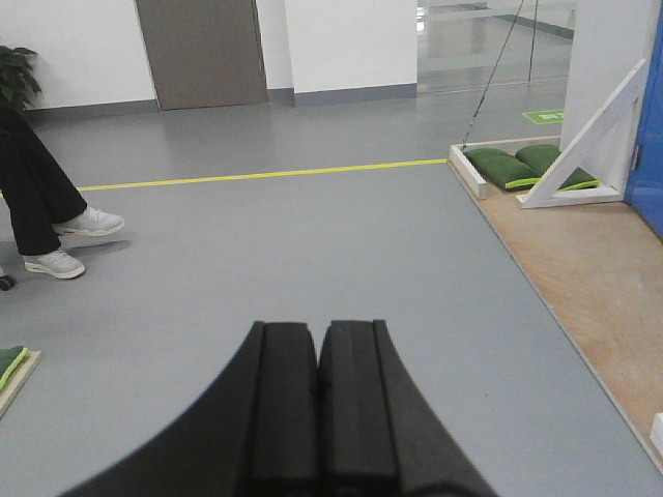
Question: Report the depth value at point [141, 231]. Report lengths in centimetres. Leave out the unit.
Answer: 224.4

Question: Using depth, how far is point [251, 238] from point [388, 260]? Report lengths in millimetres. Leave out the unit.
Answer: 588

